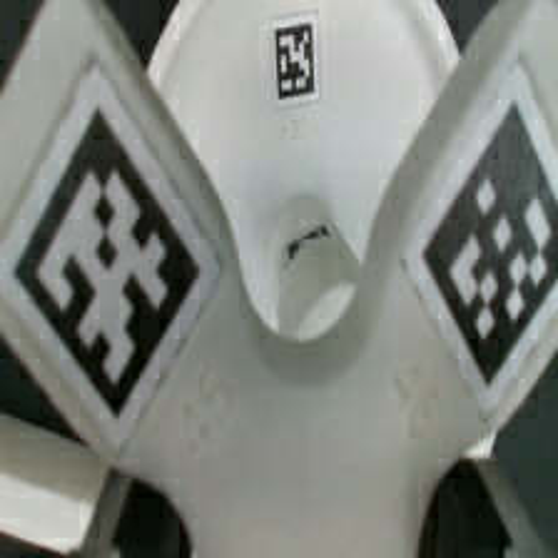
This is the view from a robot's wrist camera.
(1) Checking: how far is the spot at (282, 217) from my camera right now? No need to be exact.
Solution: 9 inches.
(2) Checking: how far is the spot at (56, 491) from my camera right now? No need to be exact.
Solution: 9 inches.
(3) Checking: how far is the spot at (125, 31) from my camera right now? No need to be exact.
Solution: 8 inches.
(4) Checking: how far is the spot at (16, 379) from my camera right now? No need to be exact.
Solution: 9 inches.
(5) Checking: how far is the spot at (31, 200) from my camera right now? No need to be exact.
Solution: 2 inches.
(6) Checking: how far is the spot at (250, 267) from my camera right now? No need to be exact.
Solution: 9 inches.
